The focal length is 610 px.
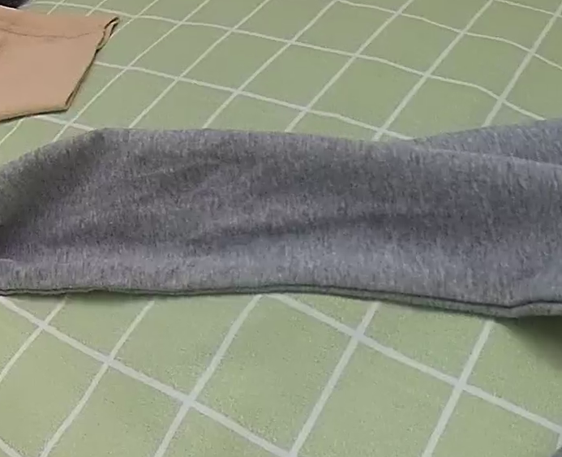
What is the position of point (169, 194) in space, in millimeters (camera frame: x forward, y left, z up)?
(225, 42, 14)

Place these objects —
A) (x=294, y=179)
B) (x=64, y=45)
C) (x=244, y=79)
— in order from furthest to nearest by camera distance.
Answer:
(x=64, y=45), (x=244, y=79), (x=294, y=179)

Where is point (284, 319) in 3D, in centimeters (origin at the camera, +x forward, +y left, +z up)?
(20.2, -0.1, -3.0)

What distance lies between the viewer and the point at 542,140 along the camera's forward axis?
0.667 feet

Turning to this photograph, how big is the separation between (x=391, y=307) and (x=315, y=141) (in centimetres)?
6.3

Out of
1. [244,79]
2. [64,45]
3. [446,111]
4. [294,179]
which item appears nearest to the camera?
[294,179]

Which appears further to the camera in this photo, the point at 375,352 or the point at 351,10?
the point at 351,10

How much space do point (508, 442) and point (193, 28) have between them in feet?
0.91

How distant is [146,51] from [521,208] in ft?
0.75

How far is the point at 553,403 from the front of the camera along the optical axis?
16.8 cm

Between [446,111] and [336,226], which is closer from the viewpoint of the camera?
[336,226]

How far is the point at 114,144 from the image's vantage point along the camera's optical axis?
8.95 inches

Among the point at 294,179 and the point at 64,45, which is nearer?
the point at 294,179

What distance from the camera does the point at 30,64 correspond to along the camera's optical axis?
341mm

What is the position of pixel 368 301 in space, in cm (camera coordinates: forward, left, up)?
(20.1, -2.9, -2.5)

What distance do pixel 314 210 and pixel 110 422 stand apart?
0.10 meters

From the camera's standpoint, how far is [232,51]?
0.31 meters

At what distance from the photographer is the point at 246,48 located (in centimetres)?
31.0

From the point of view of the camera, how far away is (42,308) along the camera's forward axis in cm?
22.5

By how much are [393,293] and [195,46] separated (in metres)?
0.19

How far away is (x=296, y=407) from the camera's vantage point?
0.596 ft

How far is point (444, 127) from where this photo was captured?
0.822 ft

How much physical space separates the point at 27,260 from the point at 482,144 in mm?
183
